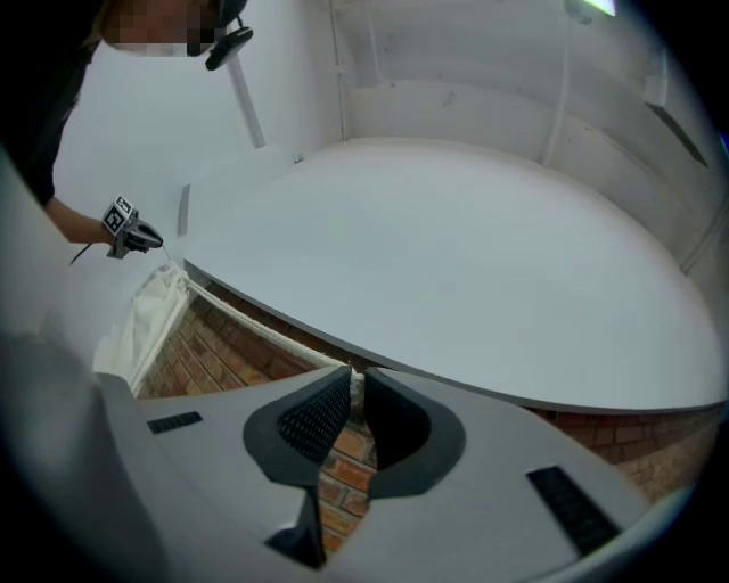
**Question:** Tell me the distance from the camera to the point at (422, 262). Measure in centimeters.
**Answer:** 33.8

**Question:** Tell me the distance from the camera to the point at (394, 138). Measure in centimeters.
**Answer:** 116.7

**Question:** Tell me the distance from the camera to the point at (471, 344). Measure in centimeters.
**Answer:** 23.0

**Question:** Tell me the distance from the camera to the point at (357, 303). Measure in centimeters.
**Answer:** 30.1

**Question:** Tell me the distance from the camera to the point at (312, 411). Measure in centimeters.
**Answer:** 6.8

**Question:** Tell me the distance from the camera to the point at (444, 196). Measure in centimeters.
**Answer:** 49.3

